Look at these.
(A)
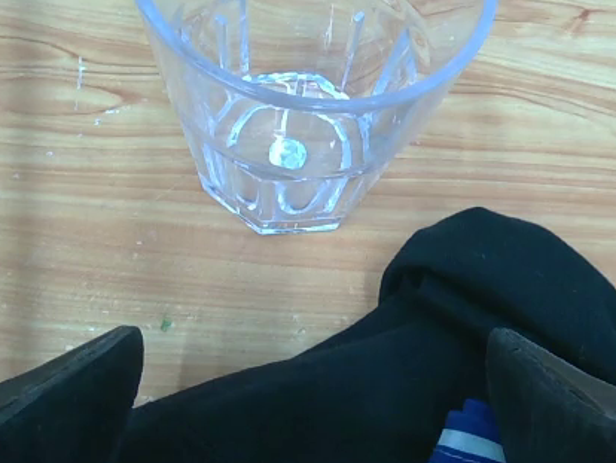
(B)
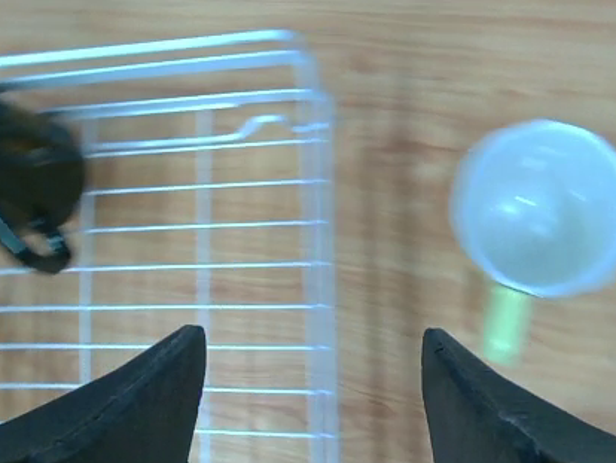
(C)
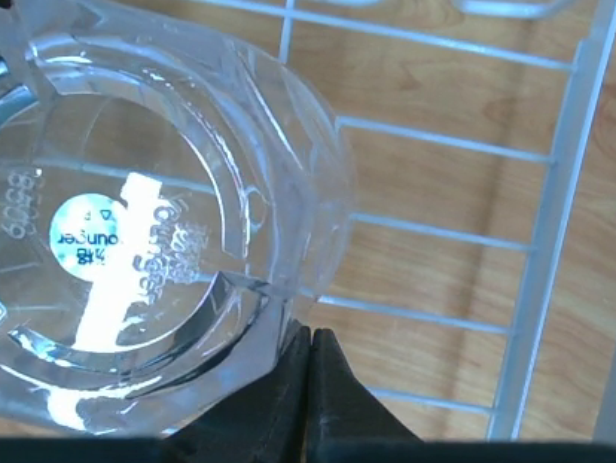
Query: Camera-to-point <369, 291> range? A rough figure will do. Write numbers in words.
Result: Twenty-two centimetres
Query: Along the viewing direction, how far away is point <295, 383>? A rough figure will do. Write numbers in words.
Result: Ten centimetres
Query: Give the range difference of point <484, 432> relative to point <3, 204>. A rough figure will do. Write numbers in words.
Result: Nine centimetres
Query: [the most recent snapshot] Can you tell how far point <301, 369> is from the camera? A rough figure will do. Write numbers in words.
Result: Eleven centimetres
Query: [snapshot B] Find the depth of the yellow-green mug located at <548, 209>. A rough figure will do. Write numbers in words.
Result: Twenty-seven centimetres
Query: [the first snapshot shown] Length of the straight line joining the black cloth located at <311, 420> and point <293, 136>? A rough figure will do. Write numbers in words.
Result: Seven centimetres
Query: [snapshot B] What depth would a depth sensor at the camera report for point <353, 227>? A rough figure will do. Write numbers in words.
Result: Forty centimetres
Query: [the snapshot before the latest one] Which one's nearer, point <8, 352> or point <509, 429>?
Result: Point <509, 429>
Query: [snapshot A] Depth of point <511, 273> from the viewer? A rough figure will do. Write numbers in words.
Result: Sixteen centimetres
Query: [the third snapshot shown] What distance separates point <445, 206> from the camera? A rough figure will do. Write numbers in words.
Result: Twenty-one centimetres
